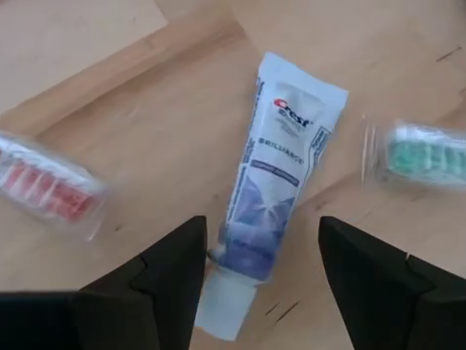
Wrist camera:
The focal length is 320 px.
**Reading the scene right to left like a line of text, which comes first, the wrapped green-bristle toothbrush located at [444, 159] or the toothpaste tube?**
the wrapped green-bristle toothbrush

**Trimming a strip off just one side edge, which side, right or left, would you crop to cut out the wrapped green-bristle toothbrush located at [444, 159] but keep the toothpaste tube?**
right

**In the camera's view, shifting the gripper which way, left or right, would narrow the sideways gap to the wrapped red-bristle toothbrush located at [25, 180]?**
left

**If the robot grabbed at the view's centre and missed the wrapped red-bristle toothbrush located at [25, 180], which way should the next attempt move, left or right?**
left

